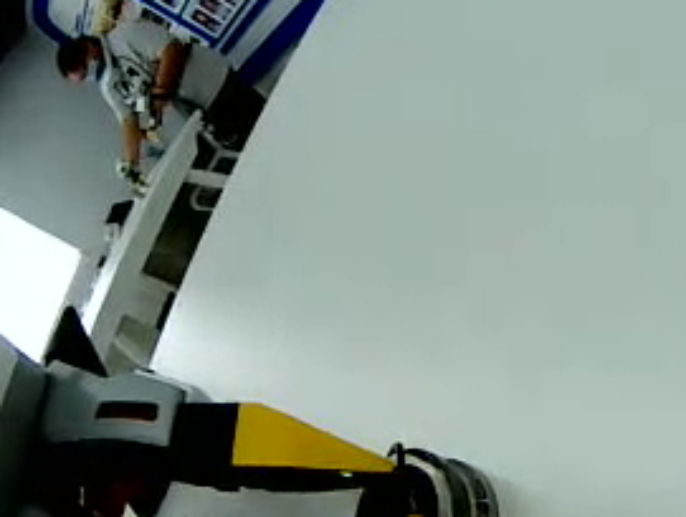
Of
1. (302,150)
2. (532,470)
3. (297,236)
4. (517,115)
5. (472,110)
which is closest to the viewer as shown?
(532,470)

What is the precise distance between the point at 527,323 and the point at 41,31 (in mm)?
4658

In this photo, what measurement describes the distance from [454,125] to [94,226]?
401.2 centimetres

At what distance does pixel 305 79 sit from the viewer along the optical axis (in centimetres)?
58.9

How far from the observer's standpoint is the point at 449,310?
0.637 feet

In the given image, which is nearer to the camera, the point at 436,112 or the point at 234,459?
the point at 234,459

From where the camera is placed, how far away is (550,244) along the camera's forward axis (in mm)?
165

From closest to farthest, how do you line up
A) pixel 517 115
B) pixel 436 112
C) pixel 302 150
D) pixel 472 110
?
pixel 517 115 < pixel 472 110 < pixel 436 112 < pixel 302 150

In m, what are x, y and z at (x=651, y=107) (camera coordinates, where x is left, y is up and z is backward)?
(-0.100, 0.051, -0.150)

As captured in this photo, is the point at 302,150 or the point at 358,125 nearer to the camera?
the point at 358,125

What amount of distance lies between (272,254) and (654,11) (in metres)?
0.29

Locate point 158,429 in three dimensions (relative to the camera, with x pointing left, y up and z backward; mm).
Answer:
(58, -52, -154)

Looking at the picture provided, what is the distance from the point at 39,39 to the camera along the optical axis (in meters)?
3.60

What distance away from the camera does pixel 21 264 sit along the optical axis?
11.367 feet

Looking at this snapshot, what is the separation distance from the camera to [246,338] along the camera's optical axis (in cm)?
35.9

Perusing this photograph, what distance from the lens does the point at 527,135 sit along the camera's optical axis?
7.92 inches

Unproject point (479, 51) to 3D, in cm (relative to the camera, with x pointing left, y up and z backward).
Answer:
(-7.2, 11.3, -27.0)

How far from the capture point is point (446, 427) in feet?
0.55

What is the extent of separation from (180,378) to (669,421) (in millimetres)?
417

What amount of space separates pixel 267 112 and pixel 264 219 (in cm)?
28.7

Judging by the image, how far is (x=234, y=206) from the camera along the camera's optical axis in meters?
0.58

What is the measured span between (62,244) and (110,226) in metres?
0.87

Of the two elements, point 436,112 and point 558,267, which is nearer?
point 558,267
